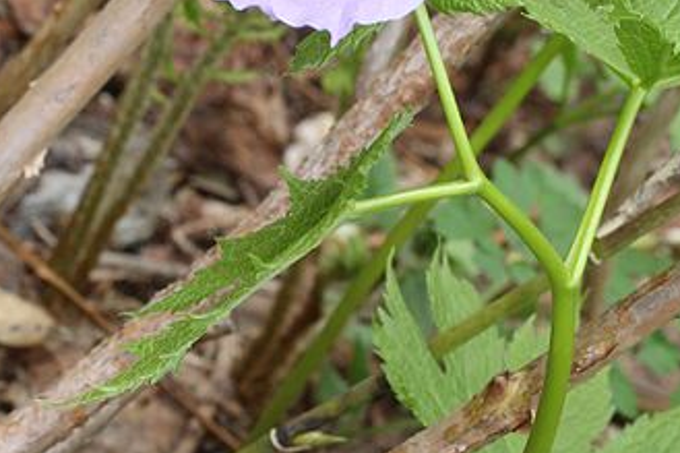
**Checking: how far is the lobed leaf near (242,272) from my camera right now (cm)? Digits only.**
40.2

